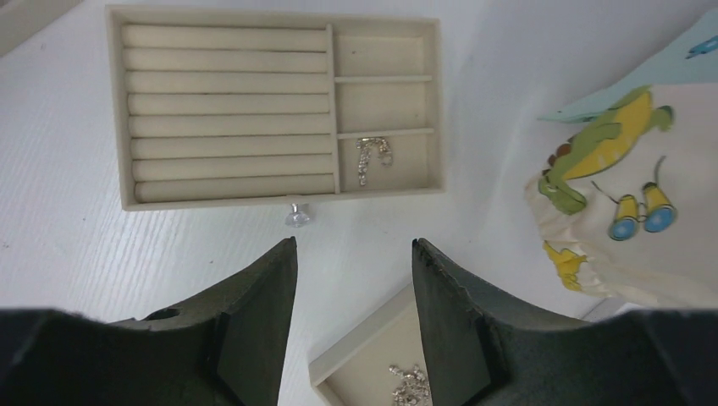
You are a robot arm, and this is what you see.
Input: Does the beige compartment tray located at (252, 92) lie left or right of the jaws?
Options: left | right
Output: left
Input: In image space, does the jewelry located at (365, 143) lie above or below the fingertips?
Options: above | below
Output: above
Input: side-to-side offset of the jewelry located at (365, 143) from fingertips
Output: Right by 0.8 cm
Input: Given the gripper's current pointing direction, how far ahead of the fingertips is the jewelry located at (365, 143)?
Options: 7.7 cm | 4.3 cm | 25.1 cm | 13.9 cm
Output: 13.9 cm
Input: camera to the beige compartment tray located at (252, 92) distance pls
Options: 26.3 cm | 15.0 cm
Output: 26.3 cm
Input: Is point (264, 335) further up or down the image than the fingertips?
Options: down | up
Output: down
